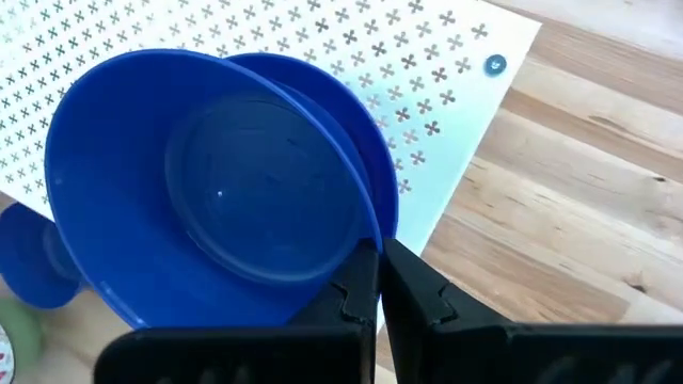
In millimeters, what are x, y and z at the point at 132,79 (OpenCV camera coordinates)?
(-72, -38, 114)

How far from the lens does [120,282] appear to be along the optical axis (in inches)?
5.34

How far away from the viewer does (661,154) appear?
0.26 metres

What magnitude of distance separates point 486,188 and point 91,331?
48.8 centimetres

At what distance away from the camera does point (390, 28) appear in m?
0.17

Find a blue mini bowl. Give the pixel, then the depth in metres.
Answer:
(213, 203), 0.152 metres

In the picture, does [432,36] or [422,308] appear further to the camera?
[432,36]

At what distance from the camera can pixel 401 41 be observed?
16.5cm

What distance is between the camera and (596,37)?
0.855ft

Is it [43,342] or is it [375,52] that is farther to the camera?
[43,342]

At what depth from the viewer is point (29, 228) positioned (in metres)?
0.39

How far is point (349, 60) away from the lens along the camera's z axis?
0.563ft

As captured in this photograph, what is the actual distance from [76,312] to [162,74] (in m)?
0.46

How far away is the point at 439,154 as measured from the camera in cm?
16.8

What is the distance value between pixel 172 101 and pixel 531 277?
0.985 feet

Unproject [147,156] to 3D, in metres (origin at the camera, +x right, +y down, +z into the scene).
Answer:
(-0.083, -0.015, 0.142)

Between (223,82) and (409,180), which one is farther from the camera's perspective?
(409,180)

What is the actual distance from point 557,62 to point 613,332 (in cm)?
29.5
